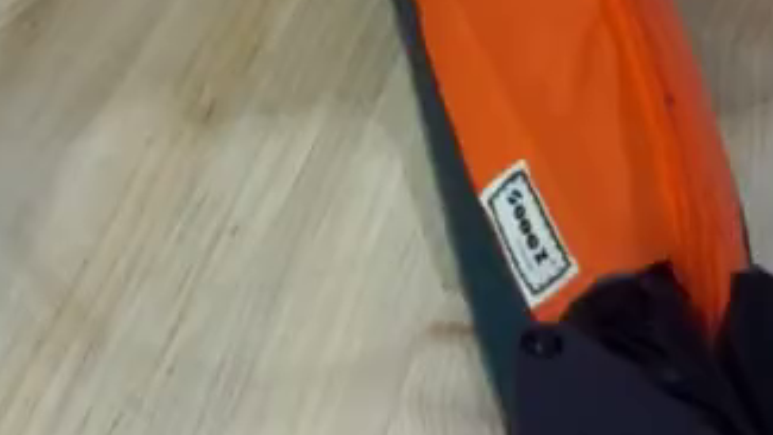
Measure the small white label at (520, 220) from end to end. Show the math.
True size ≈ 3.3 cm
Endpoints: (500, 180), (555, 290)
Size in pixels = √((555 − 500)² + (290 − 180)²) = 123 px
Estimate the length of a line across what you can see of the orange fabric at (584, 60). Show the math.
True size ≈ 6.6 cm
Endpoints: (448, 110), (679, 27)
Size in pixels = √((679 − 448)² + (110 − 27)²) = 245 px
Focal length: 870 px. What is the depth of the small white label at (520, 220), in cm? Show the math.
Distance from the camera = focal length × true size / size in pixels = 870 × 3.3 / 123 = 23.3 cm
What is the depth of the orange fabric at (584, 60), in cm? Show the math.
Distance from the camera = focal length × true size / size in pixels = 870 × 6.6 / 245 = 23.4 cm
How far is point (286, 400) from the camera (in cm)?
25.7
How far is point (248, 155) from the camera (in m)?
0.300
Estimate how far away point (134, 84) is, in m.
0.313
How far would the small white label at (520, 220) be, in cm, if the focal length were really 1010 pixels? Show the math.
Distance from the camera = focal length × true size / size in pixels = 1010 × 3.3 / 123 = 27.1 cm
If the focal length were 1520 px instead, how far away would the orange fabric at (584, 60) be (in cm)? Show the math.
Distance from the camera = focal length × true size / size in pixels = 1520 × 6.6 / 245 = 40.9 cm
